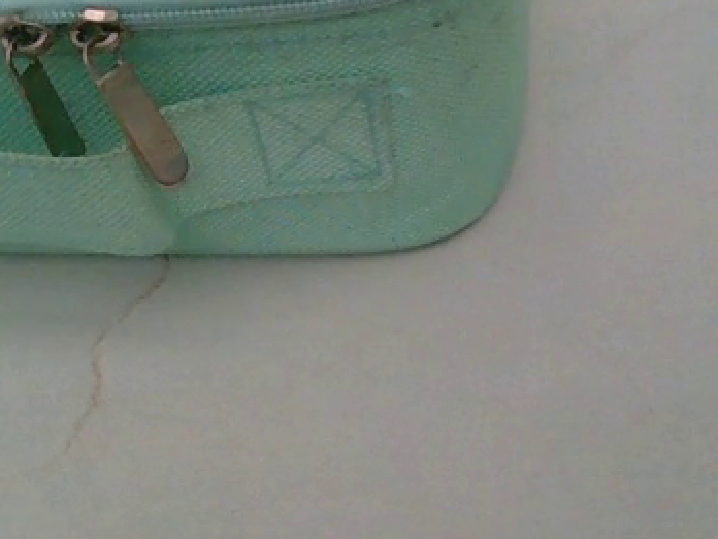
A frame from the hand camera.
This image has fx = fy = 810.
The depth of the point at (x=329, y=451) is 7.3 inches.
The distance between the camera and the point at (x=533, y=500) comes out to 6.7 inches.
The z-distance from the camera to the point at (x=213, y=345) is 8.2 inches.
